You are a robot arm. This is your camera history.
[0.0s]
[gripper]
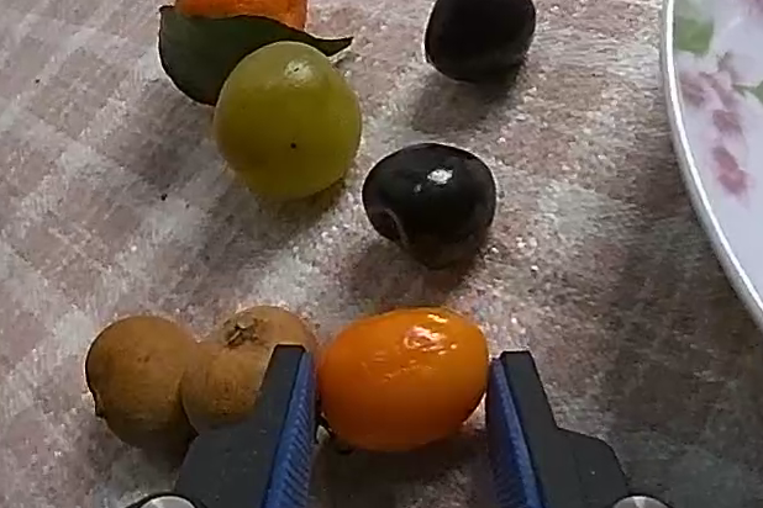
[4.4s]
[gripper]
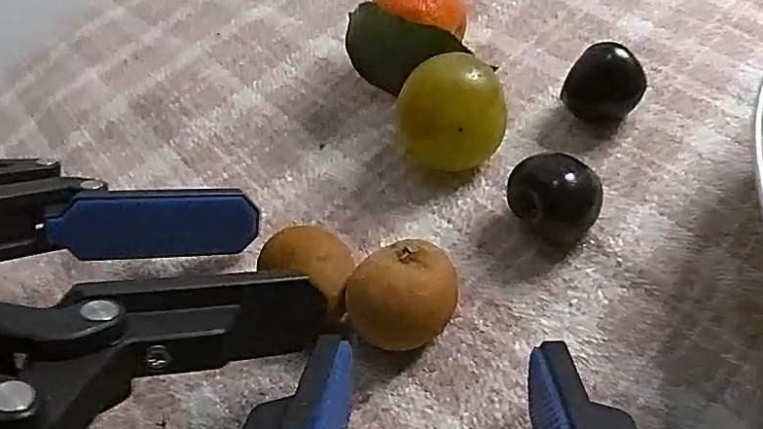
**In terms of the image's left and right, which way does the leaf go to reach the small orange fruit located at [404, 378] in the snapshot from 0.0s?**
Right

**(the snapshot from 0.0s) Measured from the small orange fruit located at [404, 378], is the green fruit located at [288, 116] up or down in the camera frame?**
Up

